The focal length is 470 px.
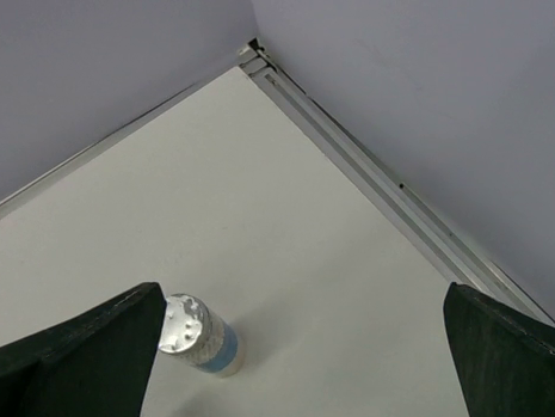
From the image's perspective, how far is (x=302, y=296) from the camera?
0.58 metres

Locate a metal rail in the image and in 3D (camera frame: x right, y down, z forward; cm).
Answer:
(400, 194), at (17.4, -2.0, 66.1)

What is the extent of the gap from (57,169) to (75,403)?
765mm

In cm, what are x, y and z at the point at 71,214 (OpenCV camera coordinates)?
(-30.6, 0.9, 71.2)

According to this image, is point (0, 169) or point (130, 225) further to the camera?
point (0, 169)

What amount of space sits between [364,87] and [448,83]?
161 mm

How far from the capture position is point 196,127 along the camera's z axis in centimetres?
74.7

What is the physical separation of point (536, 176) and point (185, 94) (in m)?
0.56

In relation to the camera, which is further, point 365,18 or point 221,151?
point 221,151

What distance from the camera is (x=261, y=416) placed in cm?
52.2

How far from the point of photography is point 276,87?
2.565 ft

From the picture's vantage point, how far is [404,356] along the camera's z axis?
52.3cm

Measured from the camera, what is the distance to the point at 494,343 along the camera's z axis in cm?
10.4

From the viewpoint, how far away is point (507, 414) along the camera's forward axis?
96 mm

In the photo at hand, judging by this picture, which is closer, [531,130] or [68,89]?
[531,130]

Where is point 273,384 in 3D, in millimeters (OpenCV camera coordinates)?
(-4, 203, 536)

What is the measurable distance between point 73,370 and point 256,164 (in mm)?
605

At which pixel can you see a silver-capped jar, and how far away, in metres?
[197,335], 0.429 metres

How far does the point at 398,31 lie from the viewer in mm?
491
